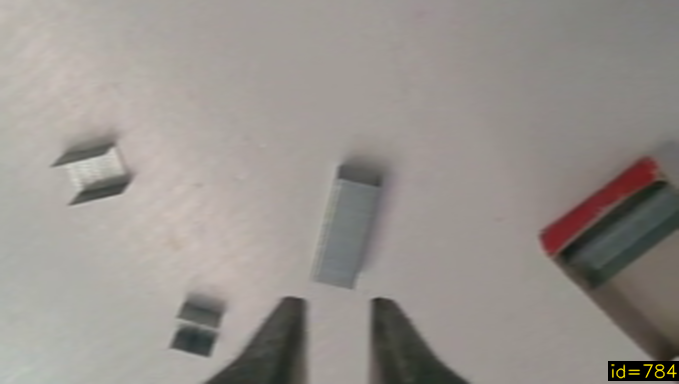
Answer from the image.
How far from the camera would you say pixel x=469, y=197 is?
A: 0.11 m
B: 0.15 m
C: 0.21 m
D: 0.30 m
C
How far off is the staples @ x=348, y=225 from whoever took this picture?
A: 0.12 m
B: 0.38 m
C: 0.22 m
C
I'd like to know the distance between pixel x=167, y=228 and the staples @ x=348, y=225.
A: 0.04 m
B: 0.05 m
B
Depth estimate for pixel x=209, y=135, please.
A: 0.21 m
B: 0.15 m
A
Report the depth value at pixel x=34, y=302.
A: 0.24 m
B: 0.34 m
A
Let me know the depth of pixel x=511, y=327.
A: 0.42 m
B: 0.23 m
B
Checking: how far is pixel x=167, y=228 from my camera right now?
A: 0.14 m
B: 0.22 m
B
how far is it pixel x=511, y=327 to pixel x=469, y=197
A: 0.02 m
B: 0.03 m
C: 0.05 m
C
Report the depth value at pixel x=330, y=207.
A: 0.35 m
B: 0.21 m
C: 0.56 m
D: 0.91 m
B
